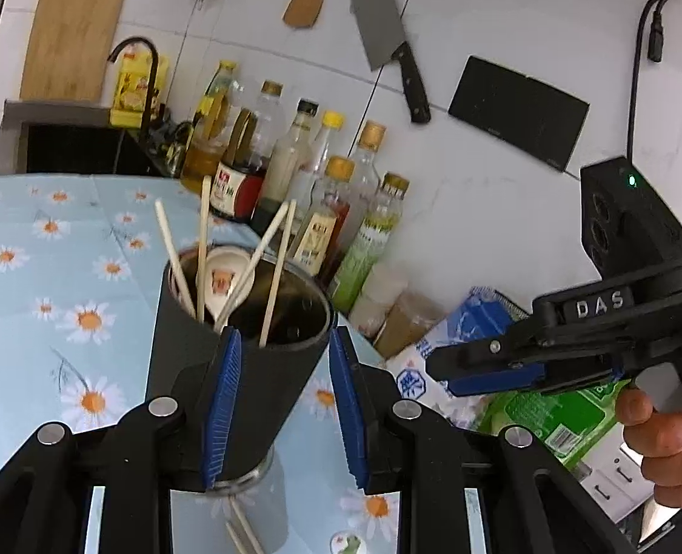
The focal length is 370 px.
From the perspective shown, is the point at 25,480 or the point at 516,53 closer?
the point at 25,480

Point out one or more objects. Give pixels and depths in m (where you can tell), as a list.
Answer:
- black tap (153, 76): 0.807 m
- ceramic spoon (222, 283): 0.254 m
- cleaver (382, 20): 0.473 m
- black cup (250, 343)

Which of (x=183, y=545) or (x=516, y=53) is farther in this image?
(x=516, y=53)

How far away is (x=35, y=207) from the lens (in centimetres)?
42.4

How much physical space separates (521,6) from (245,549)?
2.069 feet

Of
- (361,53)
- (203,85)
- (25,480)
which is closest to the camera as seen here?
(25,480)

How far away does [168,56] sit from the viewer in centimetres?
92.2

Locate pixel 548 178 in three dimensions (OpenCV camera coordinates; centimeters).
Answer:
(24.7, -10.7, 38.0)

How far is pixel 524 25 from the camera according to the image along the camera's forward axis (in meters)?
0.352

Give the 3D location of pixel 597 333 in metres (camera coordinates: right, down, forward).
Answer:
(0.117, 0.028, 0.140)

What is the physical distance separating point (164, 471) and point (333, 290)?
0.474m

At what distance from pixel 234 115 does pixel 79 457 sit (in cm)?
67.9

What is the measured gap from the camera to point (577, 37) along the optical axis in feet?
1.024

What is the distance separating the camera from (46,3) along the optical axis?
546mm

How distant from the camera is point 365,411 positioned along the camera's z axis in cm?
8.4

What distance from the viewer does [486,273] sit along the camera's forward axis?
1.473ft

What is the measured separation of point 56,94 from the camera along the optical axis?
0.729 metres

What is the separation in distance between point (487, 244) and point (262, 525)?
389 millimetres
